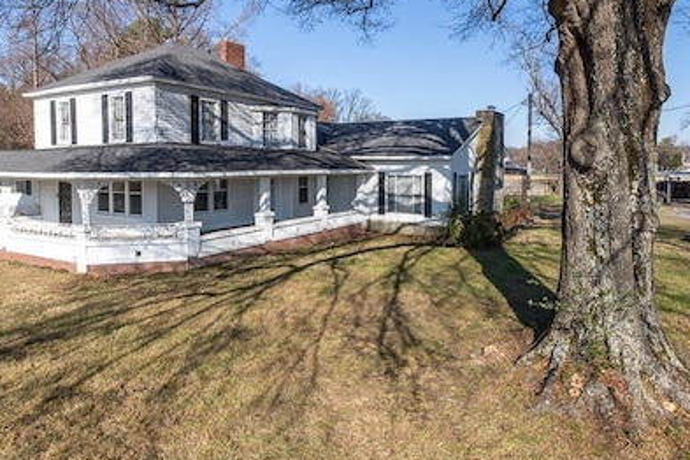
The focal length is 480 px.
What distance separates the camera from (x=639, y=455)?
4409mm

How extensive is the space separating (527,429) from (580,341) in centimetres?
114

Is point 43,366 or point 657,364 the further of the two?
point 43,366

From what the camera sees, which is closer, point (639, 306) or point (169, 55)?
point (639, 306)

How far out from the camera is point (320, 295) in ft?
33.8

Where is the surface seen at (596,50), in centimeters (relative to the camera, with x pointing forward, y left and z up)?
(474, -269, 192)

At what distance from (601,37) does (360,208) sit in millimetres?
16626

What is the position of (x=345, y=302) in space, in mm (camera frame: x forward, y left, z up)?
(9765, -37, -1413)

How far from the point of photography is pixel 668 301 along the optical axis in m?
9.33

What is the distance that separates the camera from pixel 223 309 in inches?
372

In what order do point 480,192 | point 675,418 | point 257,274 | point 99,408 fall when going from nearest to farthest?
point 675,418
point 99,408
point 257,274
point 480,192

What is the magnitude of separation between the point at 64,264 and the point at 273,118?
9175 millimetres

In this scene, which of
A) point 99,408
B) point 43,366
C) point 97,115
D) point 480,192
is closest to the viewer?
point 99,408

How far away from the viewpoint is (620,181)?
4.97 meters

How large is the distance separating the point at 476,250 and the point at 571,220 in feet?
34.8

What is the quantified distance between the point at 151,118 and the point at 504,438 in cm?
1456

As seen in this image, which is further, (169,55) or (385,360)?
(169,55)

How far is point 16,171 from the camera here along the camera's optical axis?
617 inches

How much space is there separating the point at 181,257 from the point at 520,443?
1109 cm

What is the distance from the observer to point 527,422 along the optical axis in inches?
199

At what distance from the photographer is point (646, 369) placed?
16.6 ft

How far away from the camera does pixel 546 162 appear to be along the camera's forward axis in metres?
70.6

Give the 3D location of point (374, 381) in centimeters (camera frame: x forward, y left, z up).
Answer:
(636, -41, -192)
